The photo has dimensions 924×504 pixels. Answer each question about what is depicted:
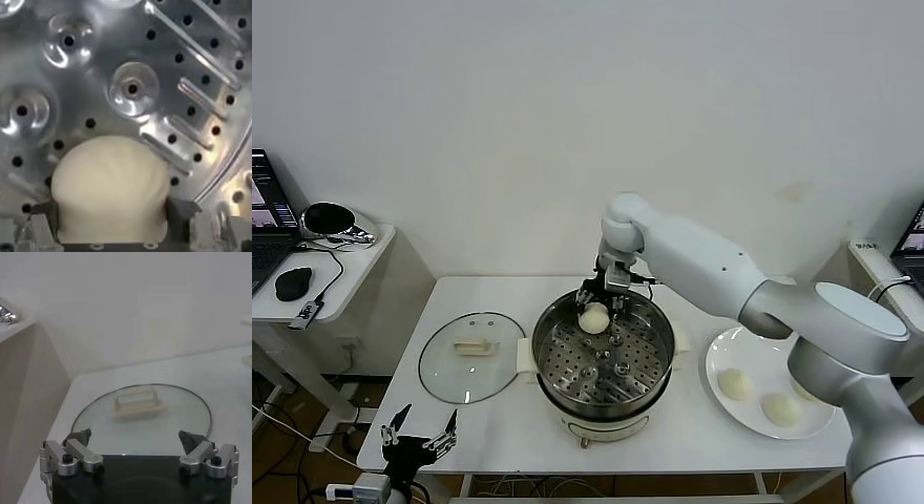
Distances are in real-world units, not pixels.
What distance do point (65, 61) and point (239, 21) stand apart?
119 mm

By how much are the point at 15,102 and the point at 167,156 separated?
106 mm

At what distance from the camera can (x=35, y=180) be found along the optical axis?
0.235 m

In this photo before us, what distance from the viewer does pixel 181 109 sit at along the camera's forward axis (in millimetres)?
250

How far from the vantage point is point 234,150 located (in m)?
0.260

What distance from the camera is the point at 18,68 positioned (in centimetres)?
21.7

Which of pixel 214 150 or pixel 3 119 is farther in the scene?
pixel 214 150

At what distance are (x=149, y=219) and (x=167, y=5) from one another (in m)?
0.134

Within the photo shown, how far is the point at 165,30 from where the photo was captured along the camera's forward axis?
0.784ft

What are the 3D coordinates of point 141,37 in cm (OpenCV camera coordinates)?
(0.9, -5.5, 23.5)

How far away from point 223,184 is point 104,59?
0.381ft

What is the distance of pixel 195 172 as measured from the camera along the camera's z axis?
0.850 ft

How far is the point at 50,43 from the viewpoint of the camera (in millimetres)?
219

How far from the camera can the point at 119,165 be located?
0.744 ft

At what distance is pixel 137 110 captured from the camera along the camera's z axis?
24.3 centimetres

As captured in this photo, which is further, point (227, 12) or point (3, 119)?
point (227, 12)

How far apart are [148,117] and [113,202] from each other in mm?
62

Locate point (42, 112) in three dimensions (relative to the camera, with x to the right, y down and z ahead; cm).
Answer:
(-5.1, -0.8, 22.4)

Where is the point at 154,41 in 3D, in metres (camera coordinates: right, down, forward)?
(0.017, -0.054, 0.238)

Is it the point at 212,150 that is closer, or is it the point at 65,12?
the point at 65,12

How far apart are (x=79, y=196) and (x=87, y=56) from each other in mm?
84
